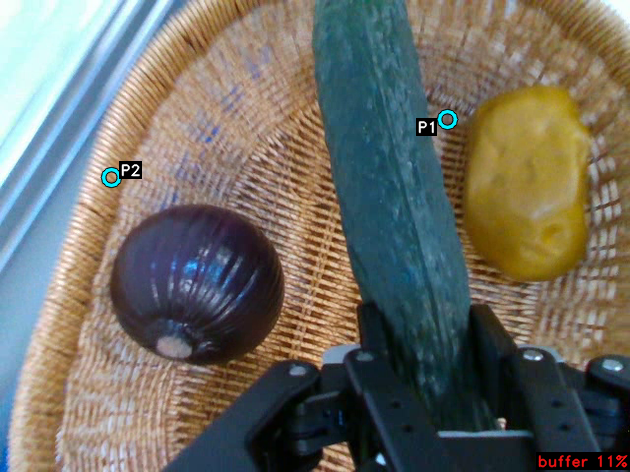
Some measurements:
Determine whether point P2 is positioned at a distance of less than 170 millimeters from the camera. no
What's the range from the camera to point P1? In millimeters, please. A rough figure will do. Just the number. 323
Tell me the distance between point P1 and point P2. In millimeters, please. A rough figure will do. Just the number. 176
